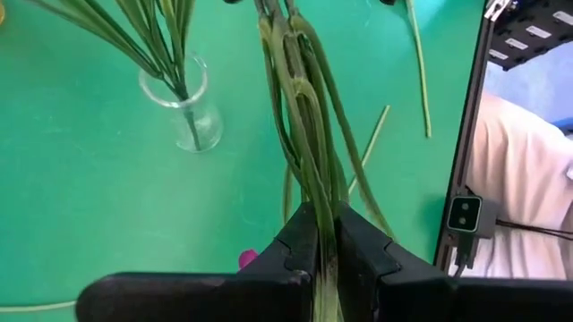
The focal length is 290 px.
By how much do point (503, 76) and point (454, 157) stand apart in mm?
1307

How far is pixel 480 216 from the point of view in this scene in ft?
1.108

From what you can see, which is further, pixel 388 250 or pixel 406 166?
pixel 406 166

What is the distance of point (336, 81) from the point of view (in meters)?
0.382

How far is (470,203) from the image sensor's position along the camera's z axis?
13.87 inches

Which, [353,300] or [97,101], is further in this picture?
[97,101]

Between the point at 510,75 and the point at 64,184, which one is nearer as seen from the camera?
the point at 64,184

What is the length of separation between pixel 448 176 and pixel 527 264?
325 mm

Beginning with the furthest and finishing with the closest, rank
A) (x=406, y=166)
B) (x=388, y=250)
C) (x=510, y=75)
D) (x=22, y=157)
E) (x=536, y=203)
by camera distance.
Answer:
(x=510, y=75) → (x=536, y=203) → (x=406, y=166) → (x=22, y=157) → (x=388, y=250)

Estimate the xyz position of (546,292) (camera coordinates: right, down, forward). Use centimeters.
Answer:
(3.1, 1.5, 3.4)

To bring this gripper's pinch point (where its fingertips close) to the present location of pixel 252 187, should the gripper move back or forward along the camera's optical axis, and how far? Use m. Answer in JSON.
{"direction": "forward", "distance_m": 0.233}

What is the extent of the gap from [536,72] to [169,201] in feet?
5.937

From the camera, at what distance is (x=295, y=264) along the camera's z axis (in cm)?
6.1

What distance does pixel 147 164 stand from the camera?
322mm

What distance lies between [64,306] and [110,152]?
161mm

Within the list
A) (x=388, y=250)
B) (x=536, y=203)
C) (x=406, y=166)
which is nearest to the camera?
(x=388, y=250)

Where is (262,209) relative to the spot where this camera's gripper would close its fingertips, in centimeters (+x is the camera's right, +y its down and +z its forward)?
(-4.1, 3.5, 23.2)

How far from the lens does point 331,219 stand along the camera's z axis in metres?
0.087

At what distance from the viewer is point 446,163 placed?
402 millimetres

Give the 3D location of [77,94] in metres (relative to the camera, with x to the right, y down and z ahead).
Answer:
(-0.233, -0.077, 0.316)

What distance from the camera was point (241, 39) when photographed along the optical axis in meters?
0.362

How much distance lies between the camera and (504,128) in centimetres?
58.6

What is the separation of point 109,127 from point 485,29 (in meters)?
0.546

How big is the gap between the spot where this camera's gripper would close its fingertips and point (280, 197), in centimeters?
24.0

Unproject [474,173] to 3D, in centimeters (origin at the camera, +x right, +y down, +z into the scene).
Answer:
(39.1, 2.1, 60.7)

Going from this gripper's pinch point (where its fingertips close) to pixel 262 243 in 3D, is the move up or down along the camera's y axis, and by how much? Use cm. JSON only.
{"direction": "down", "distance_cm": 7.4}

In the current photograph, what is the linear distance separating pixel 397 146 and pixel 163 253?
316 mm
